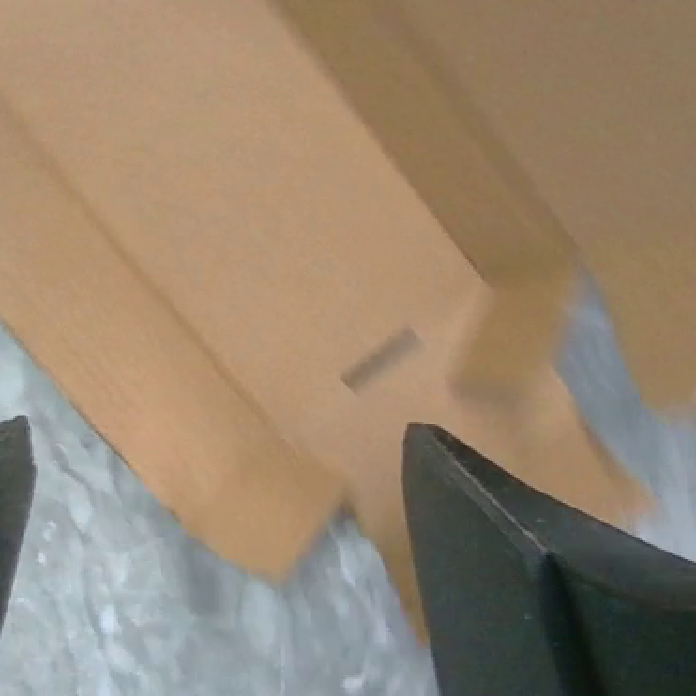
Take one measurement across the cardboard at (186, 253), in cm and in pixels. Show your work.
True size ~ 13.4 cm
Edges: (53, 375), (349, 107)
Apparent size = sqrt((349 - 53)**2 + (375 - 107)**2) = 399 px
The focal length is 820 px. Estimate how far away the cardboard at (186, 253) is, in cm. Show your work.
Depth = focal length * true size / apparent size = 820 * 13.4 / 399 = 27.5 cm
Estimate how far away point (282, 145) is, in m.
0.28
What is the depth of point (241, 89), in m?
0.28
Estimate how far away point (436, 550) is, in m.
0.12
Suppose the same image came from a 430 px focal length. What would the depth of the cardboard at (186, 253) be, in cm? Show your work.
Depth = focal length * true size / apparent size = 430 * 13.4 / 399 = 14.4 cm
